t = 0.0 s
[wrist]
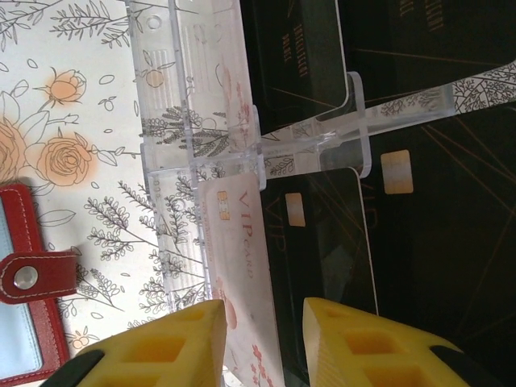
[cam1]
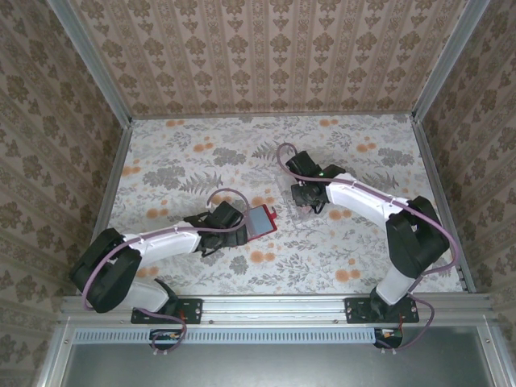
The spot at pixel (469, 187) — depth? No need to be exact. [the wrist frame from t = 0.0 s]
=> Around 7 cm
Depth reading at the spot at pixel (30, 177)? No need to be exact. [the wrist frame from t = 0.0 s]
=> Around 17 cm
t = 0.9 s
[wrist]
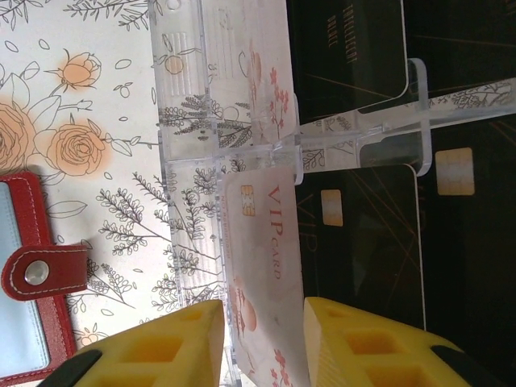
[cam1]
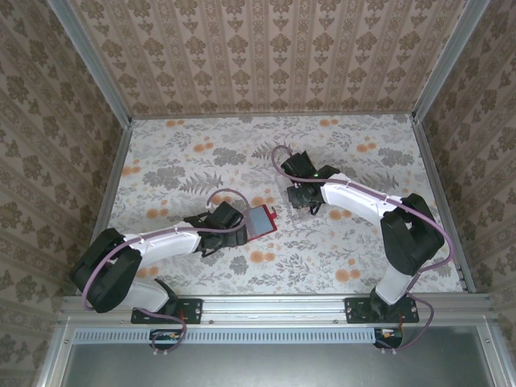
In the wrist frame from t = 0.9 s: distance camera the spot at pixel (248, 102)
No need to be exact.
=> Around 16 cm
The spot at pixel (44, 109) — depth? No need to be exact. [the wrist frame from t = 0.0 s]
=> Around 17 cm
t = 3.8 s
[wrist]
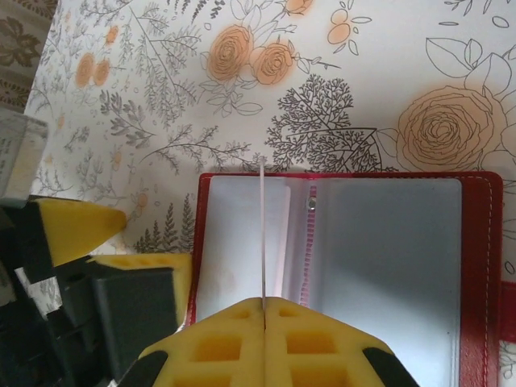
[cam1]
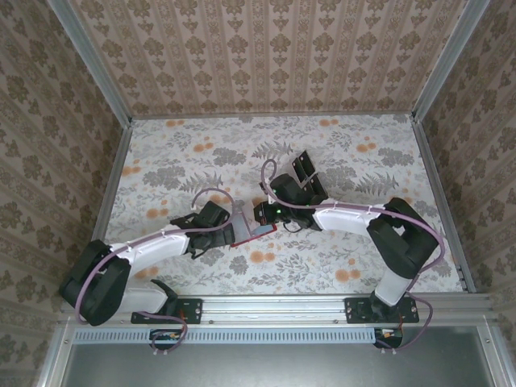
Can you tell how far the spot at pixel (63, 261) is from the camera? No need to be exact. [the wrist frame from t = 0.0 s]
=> Around 15 cm
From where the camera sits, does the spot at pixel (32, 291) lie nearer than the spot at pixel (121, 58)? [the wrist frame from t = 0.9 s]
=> Yes
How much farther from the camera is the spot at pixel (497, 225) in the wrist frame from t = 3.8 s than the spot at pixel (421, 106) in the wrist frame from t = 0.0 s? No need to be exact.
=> 4 cm
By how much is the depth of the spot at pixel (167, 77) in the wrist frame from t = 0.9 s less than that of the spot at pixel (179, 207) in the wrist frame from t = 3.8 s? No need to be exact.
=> 7 cm
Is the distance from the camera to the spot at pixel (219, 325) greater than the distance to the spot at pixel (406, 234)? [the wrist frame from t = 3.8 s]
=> No
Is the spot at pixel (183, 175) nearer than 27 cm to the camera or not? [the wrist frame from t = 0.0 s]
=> Yes
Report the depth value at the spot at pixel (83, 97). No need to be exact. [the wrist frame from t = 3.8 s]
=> Around 34 cm
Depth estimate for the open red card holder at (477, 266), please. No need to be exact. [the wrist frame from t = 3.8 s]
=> Around 12 cm
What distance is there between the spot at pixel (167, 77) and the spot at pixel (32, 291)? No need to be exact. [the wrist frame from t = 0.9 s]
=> Around 11 cm
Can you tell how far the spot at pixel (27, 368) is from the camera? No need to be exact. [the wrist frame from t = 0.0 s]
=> Around 16 cm
